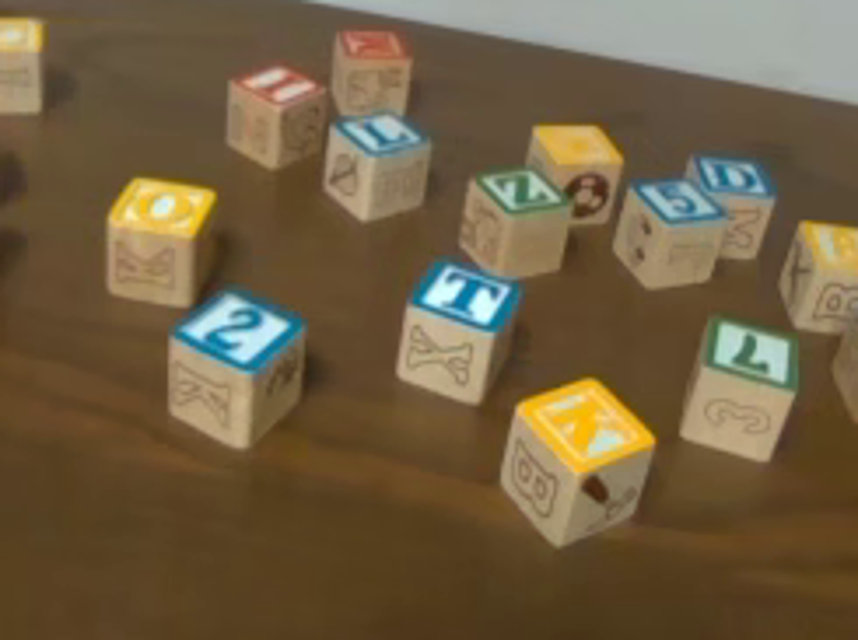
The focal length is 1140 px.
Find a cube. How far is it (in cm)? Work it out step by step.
Position in the image: (457, 330)
Edge pixels: (435, 389), (478, 274)
Size in pixels = √((478 - 435)² + (389 - 274)²) = 123 px
Real size ≈ 3.9 cm
Distance = focal length · real size / size in pixels = 1140 · 3.9 / 123 = 36.1 cm
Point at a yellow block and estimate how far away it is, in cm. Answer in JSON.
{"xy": [583, 417], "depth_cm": 31.5}
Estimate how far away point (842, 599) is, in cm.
31.6
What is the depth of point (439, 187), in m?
0.473
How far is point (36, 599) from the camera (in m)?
0.279
